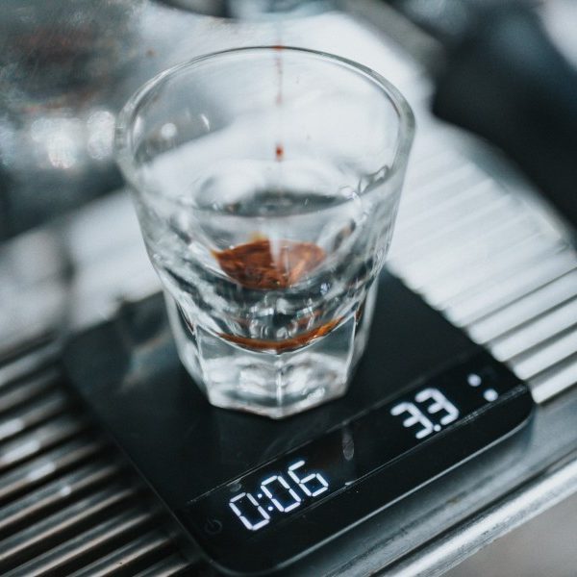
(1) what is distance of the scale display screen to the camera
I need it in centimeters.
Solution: Estimated at 38.1cm.
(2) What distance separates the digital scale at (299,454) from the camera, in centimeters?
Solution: Roughly 38.4cm from the viewpoint.
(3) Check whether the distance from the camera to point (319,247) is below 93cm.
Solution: Yes.
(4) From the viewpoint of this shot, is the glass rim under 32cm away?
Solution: No.
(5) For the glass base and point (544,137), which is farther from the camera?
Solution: It's point (544,137).
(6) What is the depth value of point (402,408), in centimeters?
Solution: Maybe 39.5cm.
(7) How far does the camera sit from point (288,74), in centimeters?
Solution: Roughly 43.1cm.
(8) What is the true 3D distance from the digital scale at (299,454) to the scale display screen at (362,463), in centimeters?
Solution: Looks like 1.7cm.
